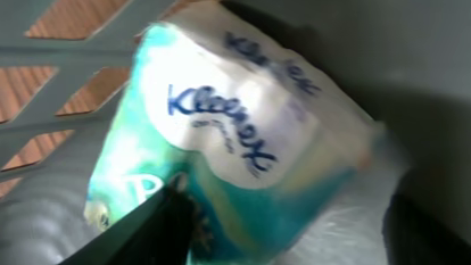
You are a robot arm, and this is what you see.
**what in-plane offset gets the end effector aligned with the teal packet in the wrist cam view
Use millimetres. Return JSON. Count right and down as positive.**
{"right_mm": -8, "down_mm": -30}

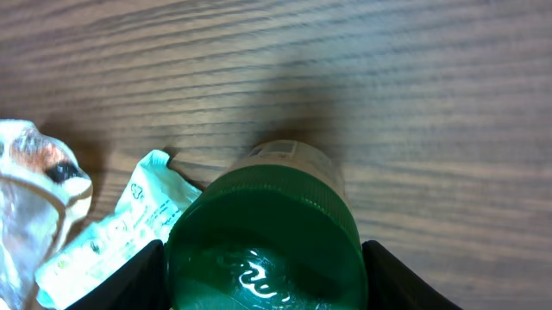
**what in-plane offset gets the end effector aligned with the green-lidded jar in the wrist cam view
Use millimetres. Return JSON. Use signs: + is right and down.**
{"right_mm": -2, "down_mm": -12}

